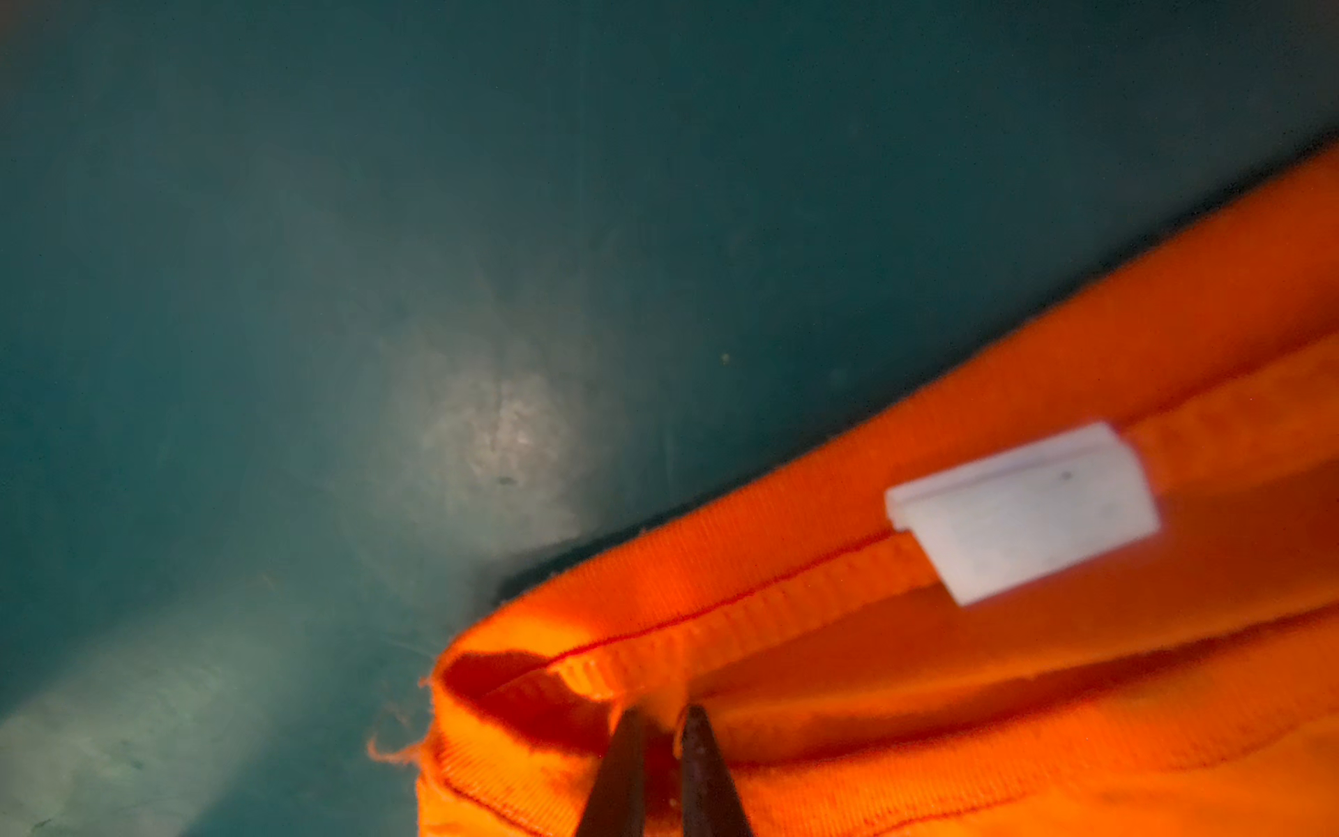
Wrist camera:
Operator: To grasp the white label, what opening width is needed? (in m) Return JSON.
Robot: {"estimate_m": 0.020}
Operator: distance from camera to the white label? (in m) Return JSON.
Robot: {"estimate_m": 0.066}
